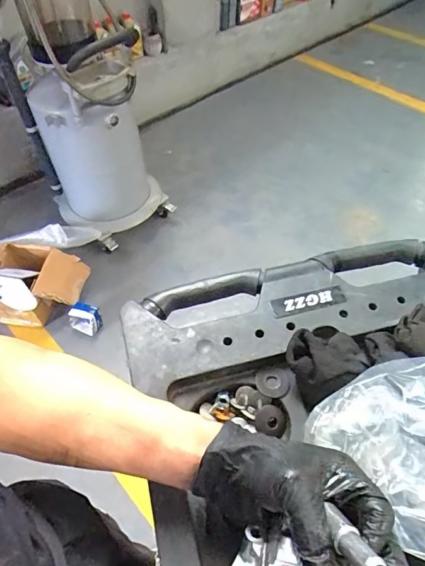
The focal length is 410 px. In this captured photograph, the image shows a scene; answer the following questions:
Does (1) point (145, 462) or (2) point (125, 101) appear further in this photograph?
(2) point (125, 101)

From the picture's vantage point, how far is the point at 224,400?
473 mm

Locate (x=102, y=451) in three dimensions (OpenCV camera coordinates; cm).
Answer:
(-9.0, 13.8, 33.3)

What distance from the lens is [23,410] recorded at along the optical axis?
1.084 feet

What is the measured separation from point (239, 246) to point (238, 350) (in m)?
1.542

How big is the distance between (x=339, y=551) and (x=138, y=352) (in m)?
0.288

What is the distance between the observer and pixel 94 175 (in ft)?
4.917

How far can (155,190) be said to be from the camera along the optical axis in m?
1.908

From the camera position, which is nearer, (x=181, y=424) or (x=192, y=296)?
(x=181, y=424)

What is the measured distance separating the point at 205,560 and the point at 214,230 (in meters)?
1.737

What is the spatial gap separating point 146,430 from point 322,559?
6.15 inches

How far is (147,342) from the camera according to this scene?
487 mm

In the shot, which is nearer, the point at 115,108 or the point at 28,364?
the point at 28,364

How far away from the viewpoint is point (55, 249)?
1604 millimetres

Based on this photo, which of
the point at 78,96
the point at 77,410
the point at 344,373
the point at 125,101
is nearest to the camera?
the point at 77,410

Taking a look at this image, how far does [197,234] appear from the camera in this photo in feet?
6.604

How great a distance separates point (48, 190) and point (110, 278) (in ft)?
2.278

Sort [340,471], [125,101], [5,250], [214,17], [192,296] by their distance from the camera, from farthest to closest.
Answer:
[214,17] > [5,250] > [125,101] > [192,296] > [340,471]

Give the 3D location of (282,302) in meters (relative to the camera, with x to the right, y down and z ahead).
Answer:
(0.090, 0.025, 0.521)

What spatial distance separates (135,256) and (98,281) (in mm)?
204

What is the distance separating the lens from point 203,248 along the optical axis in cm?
199.7

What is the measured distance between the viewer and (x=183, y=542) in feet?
1.195

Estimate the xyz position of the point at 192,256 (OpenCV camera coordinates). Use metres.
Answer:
(-0.099, -0.129, 1.964)
